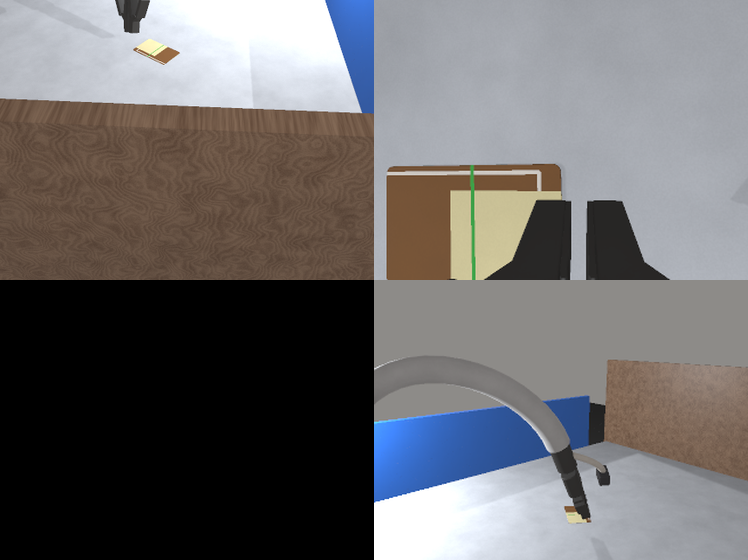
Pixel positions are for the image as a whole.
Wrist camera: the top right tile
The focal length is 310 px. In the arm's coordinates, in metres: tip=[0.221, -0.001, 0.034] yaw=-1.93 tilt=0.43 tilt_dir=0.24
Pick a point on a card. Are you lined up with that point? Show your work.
Card: at (460, 219)
Going straight down, the gripper lands at: (597, 206)
Error right in the image ≈ -0.060 m
Error up in the image ≈ -0.010 m
Image right, in the arm's axes = (cos(yaw), sin(yaw)) = (cos(-1.93), sin(-1.93)) = (-0.352, -0.936)
Image up, in the arm's axes = (-sin(yaw), cos(yaw)) = (0.936, -0.352)
Move = error right · image right + error up · image up = -0.060 · (-0.352, -0.936) + (-0.010) · (0.936, -0.352) = (0.012, 0.060) m
Target = tip + move = (0.221, -0.001) + (0.012, 0.060) = (0.233, 0.059) m
Length of the move = √(0.012² + 0.060²) = 0.061 m
Lined up (within 0.02 m)? 0.061 ≥ 0.02, so no
